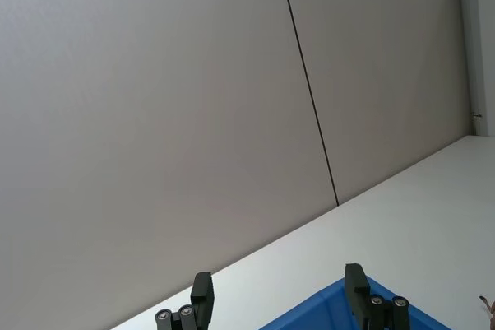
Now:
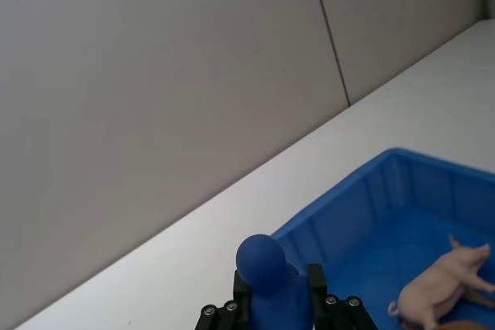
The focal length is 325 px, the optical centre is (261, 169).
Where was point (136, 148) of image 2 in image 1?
[125, 232]
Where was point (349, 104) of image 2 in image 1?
[337, 204]
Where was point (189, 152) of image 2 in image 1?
[175, 239]
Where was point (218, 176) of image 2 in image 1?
[200, 264]
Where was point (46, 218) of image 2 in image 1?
[24, 293]
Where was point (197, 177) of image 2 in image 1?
[179, 263]
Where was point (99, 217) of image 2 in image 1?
[76, 296]
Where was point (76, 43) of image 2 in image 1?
[87, 136]
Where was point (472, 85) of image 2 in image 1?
[452, 203]
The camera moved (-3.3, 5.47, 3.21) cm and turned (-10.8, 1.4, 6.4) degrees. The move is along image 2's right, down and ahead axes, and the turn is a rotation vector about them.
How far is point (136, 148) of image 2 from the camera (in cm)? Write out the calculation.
Match in image 1: (125, 232)
Lens distortion: small
Corrected for the turn = (125, 232) rotated by (10.8, -1.4, -6.4) degrees = (123, 185)
Disparity in y = 185 − 148 = 37 px
Pixels from centre = 185 − 169 = 16 px
Depth = (focal length × move down − pixels from centre × move ahead) / disparity = (325 × 5.47 − 16 × 3.21) / 37 = (1777.75 − 51.36) / 37 = 1726.39 / 37 = 46.7 cm
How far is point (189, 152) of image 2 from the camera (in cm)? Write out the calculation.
Match in image 1: (175, 239)
Lens distortion: small
Corrected for the turn = (175, 239) rotated by (10.8, -1.4, -6.4) degrees = (174, 186)
Disparity in y = 186 − 152 = 34 px
Pixels from centre = 186 − 169 = 17 px
Depth = (focal length × move down − pixels from centre × move ahead) / disparity = (325 × 5.47 − 17 × 3.21) / 34 = (1777.75 − 54.57) / 34 = 1723.18 / 34 = 50.7 cm
